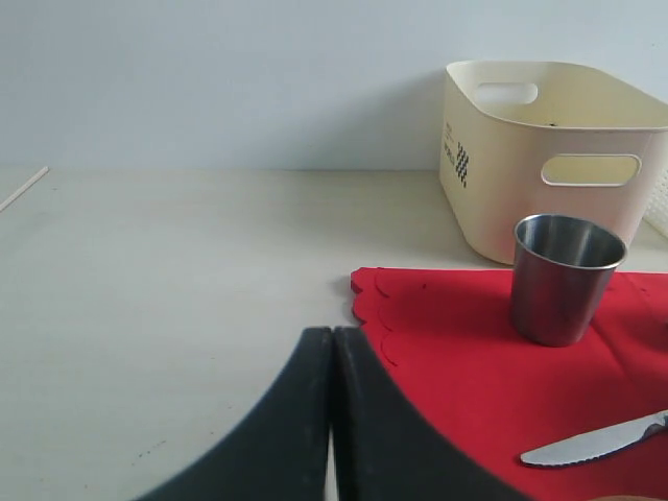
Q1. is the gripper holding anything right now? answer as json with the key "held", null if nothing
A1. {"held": null}

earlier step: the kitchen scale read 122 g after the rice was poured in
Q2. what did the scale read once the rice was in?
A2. the scale read 122 g.

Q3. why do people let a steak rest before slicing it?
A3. resting helps the meat hold onto its juices when it's cut.

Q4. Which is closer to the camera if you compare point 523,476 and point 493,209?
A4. Point 523,476

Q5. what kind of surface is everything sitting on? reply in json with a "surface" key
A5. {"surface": "pale tabletop, partly covered by a red cloth"}

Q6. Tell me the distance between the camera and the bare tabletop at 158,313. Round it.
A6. About 0.44 m

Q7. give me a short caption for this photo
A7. metal cup and knife on a red cloth

